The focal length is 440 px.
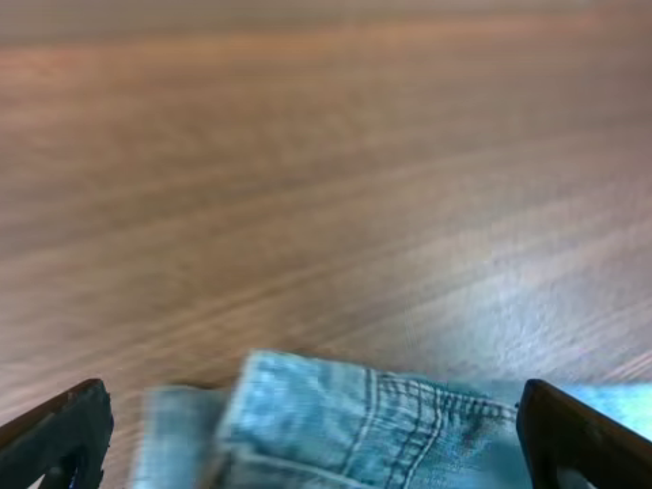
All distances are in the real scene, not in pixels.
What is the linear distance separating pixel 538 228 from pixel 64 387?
0.786 feet

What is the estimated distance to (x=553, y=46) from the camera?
1.033 feet

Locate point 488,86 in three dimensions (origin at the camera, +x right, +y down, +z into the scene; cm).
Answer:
(10.2, -10.0, 27.9)

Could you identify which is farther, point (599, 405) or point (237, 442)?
point (599, 405)

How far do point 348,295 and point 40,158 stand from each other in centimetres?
14.3

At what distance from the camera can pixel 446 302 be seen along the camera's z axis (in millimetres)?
213

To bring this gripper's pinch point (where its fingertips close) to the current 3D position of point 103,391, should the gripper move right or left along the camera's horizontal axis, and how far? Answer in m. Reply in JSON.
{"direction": "left", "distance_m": 0.045}

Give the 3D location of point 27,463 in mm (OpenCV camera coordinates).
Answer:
(-47, 35, 68)

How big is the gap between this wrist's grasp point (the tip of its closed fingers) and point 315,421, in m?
0.088

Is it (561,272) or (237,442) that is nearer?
(237,442)

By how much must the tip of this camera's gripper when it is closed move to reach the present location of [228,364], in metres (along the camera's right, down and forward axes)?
(-0.036, 0.014, 0.078)

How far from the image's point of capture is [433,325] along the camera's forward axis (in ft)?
0.679

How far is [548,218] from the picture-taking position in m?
0.253

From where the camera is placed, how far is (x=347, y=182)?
0.725 feet

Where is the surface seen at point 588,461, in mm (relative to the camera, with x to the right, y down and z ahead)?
(43, 36, 72)

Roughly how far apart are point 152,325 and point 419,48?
222 millimetres

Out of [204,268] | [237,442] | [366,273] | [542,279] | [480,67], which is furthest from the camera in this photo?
[480,67]

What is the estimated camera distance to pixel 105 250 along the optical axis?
0.575 feet

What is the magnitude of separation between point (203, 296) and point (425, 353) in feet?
0.334

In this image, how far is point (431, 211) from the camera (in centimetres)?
23.0

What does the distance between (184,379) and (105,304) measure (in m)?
0.042

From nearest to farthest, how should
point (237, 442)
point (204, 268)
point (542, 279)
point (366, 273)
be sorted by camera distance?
1. point (237, 442)
2. point (204, 268)
3. point (366, 273)
4. point (542, 279)

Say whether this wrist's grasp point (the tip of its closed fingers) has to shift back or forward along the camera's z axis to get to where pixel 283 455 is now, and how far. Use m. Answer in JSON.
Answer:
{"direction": "forward", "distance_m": 0.072}

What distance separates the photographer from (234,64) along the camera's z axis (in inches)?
8.91

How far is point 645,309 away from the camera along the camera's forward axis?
0.823 feet

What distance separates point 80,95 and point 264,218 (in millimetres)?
99

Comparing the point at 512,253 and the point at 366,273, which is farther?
the point at 512,253
